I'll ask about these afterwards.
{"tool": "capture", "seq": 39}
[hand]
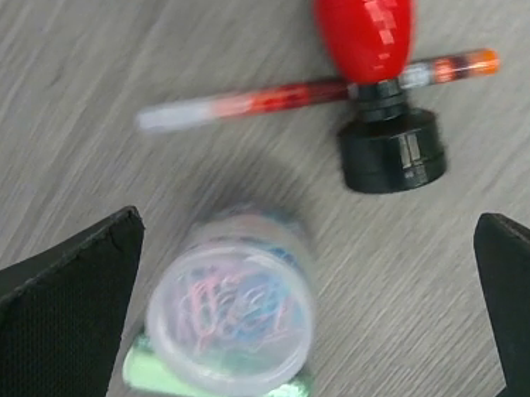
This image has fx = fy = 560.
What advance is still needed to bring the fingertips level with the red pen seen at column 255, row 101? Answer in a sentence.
The along-axis distance from the fingertips to the red pen seen at column 255, row 101 works out to 7.4 centimeters.
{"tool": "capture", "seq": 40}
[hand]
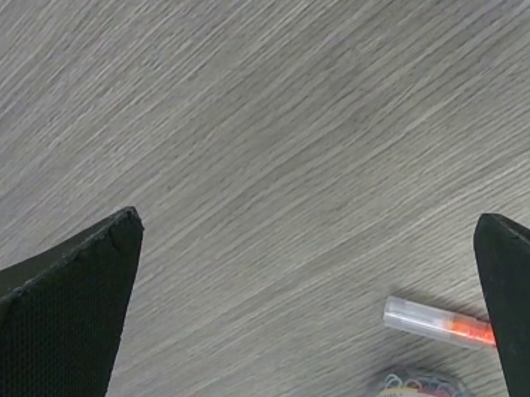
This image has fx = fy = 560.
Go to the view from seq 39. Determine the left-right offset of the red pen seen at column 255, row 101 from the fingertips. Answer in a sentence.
The horizontal offset in the image from the tool tip to the red pen seen at column 255, row 101 is 2.4 centimeters left.
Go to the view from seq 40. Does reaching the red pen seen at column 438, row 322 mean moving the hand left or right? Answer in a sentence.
Compared with the jaws, the red pen seen at column 438, row 322 is off to the right.
